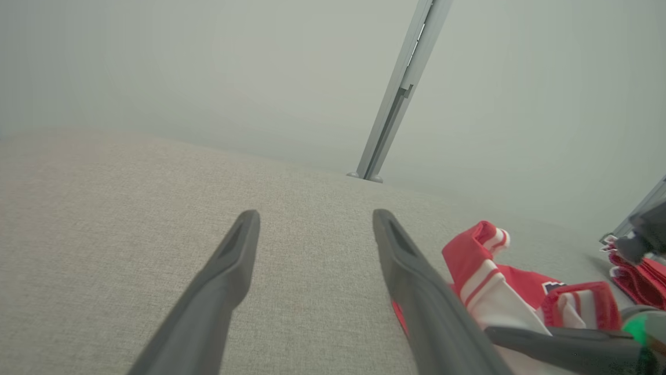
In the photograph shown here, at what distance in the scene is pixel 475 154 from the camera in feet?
2.630

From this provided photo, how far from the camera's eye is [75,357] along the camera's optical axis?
0.506 feet

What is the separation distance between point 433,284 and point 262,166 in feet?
1.212

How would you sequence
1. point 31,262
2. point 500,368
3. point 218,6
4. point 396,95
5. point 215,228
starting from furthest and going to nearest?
point 396,95 → point 218,6 → point 215,228 → point 31,262 → point 500,368

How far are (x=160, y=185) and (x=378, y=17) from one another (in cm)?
53.6

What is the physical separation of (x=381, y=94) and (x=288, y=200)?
447mm

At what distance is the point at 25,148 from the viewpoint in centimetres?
30.4

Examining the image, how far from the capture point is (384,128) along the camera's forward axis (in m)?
0.728

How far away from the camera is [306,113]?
688mm

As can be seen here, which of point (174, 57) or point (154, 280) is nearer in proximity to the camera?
point (154, 280)

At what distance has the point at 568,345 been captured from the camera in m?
0.165

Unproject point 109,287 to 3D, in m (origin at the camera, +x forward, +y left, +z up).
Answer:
(0.193, 0.158, -0.071)

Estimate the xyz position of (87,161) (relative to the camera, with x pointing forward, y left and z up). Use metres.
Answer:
(0.312, 0.286, 0.029)

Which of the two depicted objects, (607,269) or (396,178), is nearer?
(607,269)

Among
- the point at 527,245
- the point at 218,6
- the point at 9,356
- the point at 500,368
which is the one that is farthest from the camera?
the point at 218,6

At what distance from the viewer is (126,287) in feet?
0.646

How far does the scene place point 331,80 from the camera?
2.142 ft

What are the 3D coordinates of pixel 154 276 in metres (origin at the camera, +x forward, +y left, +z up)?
(0.210, 0.135, -0.068)

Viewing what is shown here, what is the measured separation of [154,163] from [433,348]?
1.248 ft

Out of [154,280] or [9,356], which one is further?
[154,280]

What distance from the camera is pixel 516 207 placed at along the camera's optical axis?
0.911 meters

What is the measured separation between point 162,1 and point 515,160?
94.3cm

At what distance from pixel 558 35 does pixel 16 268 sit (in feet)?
3.142
